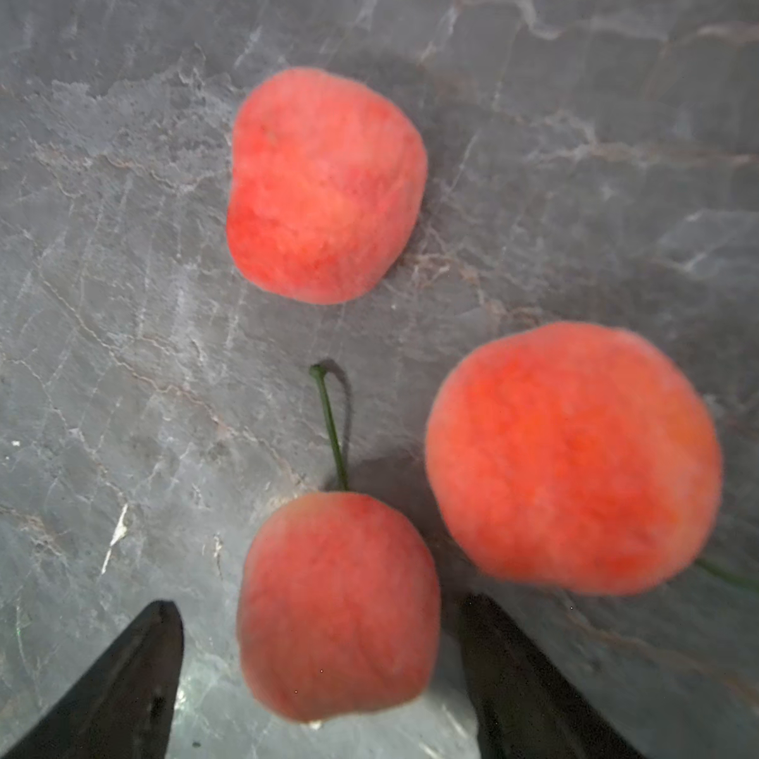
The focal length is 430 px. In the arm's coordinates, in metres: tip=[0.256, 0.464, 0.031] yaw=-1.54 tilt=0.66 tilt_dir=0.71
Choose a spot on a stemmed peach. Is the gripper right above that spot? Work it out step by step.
Stemmed peach: pixel (336, 605)
Spot straight below the gripper: (314, 620)
Offset right in the image ≈ 0.014 m
Offset up in the image ≈ 0.014 m
Image right, in the arm's axes = (cos(yaw), sin(yaw)) = (cos(-1.54), sin(-1.54)) = (0.031, -1.000)
Image up, in the arm's axes = (-sin(yaw), cos(yaw)) = (1.000, 0.031)
Move = offset right * image right + offset up * image up = 0.014 * (0.031, -1.000) + 0.014 * (1.000, 0.031) = (0.014, -0.014) m
Target = tip + move = (0.256, 0.464) + (0.014, -0.014) = (0.270, 0.450) m
Distance to move = sqrt(0.014^2 + (-0.014)^2) = 0.01980 m
Lined up (within 0.02 m)? 0.01980 < 0.02, so yes
